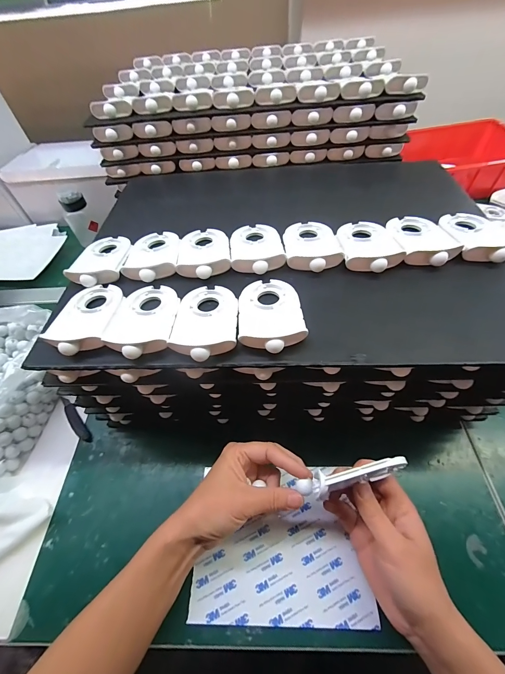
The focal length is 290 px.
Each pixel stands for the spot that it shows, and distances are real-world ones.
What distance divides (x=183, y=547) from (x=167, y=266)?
0.27m

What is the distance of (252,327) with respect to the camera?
254mm

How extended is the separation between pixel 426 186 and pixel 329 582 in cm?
49.6

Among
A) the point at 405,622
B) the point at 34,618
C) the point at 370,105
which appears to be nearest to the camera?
the point at 405,622

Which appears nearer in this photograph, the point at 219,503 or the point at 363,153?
the point at 219,503

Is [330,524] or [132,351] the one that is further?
[330,524]

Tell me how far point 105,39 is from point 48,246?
1.69 m

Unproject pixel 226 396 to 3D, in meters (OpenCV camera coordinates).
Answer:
(-0.034, 0.077, 0.376)

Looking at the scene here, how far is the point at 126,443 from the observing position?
375 mm

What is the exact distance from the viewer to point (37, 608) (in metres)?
0.28

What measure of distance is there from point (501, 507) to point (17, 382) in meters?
0.57

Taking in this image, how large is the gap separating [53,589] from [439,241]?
0.53 meters

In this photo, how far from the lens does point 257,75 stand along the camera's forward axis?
449 millimetres

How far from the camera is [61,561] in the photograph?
299 millimetres

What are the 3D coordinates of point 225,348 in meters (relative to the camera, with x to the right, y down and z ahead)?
(-0.023, 0.010, 0.249)

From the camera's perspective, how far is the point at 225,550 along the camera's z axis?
30.0 cm

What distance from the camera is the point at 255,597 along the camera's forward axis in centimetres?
27.6

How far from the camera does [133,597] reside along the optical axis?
0.766 feet

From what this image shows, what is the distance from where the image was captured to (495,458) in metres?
0.34

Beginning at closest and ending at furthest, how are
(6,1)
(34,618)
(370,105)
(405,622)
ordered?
(405,622), (34,618), (370,105), (6,1)

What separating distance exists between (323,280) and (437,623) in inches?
11.56

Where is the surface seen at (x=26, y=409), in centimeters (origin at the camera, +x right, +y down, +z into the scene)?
(-29.0, 9.3, 37.3)

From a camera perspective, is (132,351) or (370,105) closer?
(132,351)
